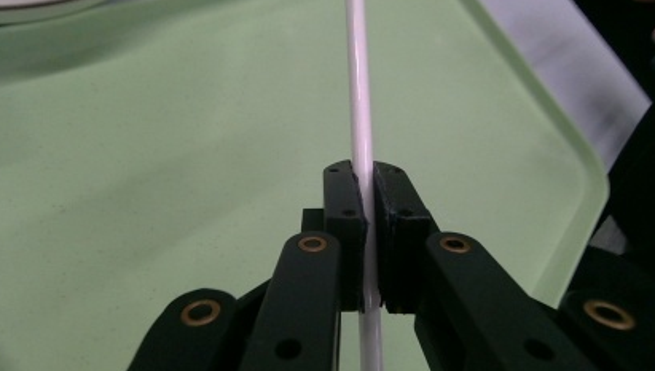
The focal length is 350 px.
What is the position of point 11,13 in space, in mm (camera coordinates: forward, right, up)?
(124, -113, 62)

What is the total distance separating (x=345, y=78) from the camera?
0.706 feet

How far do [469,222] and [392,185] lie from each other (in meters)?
0.15

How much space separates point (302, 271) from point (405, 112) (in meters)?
0.18

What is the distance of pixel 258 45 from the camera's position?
19.5 cm

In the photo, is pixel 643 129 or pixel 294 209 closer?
pixel 294 209

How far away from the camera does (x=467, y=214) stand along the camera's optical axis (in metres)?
0.22

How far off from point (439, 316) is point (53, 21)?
178 millimetres

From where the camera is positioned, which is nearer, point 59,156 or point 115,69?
point 59,156

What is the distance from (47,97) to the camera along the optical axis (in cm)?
14.2

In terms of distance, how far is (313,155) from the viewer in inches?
7.38

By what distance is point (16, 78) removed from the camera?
13.9 cm

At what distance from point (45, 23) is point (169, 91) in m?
0.05

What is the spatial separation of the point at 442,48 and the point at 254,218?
8.06 inches

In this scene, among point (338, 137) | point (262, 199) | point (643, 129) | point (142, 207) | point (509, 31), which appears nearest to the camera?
point (142, 207)

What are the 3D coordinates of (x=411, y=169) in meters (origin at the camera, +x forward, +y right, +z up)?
(0.215, 0.052, 0.010)

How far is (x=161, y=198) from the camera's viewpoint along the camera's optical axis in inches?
5.83

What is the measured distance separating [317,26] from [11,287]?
0.20 m

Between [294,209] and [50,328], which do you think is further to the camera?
[294,209]

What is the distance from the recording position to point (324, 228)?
85 millimetres

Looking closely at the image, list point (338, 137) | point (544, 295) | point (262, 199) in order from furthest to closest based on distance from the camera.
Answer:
point (544, 295) > point (338, 137) > point (262, 199)

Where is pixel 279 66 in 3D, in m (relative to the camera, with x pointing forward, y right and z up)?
(0.197, -0.027, 0.068)

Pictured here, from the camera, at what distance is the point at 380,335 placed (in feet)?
0.32
